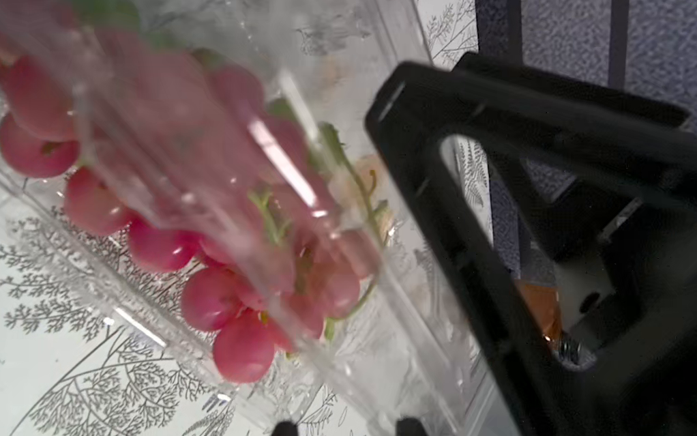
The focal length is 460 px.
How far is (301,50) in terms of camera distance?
0.218 m

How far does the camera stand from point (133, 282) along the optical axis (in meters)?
0.174

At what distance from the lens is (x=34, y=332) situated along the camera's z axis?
0.150 meters

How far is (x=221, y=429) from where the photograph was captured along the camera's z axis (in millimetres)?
223

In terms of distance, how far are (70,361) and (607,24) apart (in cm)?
42.4

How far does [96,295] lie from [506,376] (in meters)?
0.140

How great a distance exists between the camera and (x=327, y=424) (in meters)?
0.292

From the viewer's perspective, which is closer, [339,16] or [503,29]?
[339,16]

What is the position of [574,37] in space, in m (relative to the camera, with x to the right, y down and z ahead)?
(0.196, -0.147, 0.393)

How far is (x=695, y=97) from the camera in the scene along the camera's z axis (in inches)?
14.42

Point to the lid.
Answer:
(219, 69)

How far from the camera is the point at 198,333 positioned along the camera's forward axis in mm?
202

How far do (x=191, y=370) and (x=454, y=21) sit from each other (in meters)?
0.284

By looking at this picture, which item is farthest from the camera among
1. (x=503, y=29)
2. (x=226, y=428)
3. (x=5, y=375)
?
(x=503, y=29)

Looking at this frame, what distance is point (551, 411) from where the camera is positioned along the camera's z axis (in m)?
0.087

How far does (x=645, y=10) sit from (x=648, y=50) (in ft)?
0.098

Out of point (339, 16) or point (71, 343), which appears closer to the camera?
point (71, 343)

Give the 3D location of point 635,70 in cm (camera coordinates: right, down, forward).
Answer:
(23.9, -11.6, 38.0)
